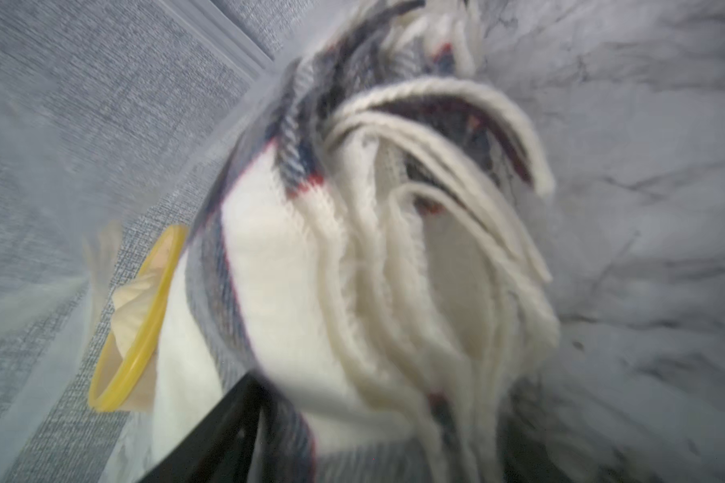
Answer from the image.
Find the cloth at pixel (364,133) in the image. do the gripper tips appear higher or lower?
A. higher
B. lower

B.

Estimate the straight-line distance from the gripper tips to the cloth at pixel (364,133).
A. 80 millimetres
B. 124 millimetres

A.

